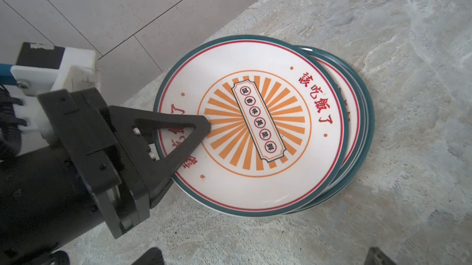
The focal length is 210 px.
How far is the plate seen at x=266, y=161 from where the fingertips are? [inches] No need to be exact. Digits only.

4

